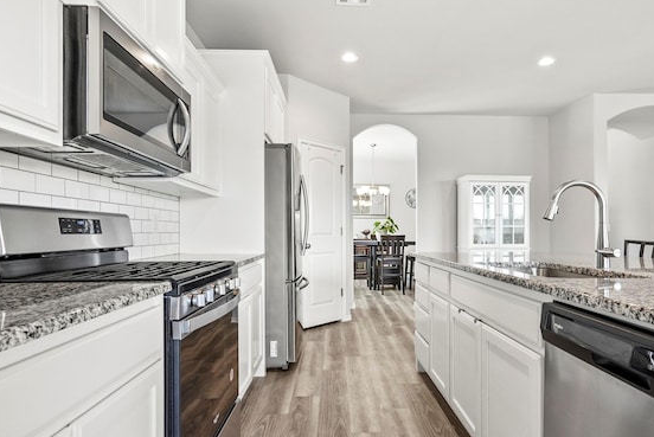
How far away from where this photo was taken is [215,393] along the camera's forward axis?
1574mm

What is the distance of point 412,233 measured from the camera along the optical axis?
31.1 ft

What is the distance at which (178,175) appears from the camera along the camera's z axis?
2001mm

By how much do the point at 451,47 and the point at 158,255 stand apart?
295cm

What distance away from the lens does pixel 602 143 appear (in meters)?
4.71

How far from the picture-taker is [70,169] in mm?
1706

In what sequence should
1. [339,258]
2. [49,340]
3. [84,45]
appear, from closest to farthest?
[49,340], [84,45], [339,258]

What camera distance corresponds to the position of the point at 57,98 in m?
1.14

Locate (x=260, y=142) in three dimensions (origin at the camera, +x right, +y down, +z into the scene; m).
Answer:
(-0.46, -0.53, 2.91)

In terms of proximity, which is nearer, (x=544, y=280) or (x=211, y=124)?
(x=544, y=280)

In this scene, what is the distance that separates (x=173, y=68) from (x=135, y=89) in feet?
1.22

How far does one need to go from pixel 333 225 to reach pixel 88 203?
305 centimetres

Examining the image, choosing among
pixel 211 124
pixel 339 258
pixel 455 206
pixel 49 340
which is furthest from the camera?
pixel 455 206

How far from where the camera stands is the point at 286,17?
10.2ft

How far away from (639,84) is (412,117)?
264 centimetres

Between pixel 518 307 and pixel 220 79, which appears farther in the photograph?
pixel 220 79

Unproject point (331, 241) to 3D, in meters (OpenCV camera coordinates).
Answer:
(0.05, 0.25, 4.63)

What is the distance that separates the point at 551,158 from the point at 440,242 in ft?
6.52

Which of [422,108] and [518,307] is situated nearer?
[518,307]

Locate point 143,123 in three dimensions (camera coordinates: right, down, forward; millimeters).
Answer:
(-662, -345, 1531)

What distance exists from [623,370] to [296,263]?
2402mm

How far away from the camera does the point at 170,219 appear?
272cm

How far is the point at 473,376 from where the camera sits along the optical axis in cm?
179
